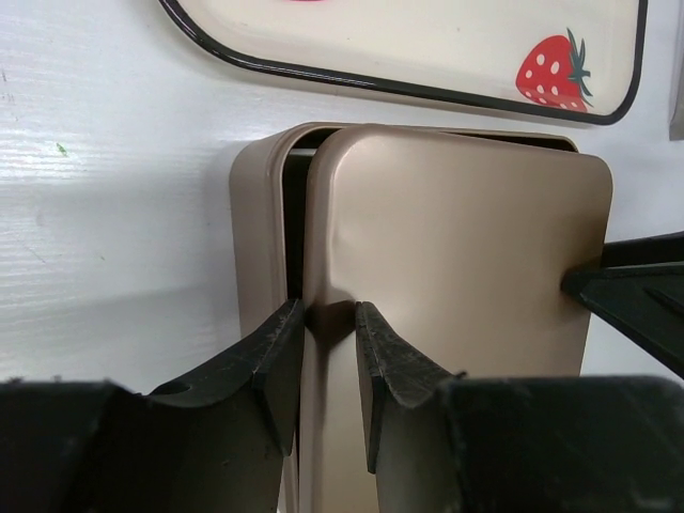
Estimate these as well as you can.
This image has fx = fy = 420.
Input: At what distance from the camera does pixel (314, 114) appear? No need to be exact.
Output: 8 in
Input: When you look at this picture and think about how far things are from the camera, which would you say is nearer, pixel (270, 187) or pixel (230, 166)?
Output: pixel (270, 187)
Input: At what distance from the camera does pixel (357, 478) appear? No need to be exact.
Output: 6 in
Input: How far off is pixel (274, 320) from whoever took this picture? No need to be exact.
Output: 5 in
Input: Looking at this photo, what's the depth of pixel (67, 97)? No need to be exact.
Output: 6 in
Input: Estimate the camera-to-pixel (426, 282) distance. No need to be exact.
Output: 7 in
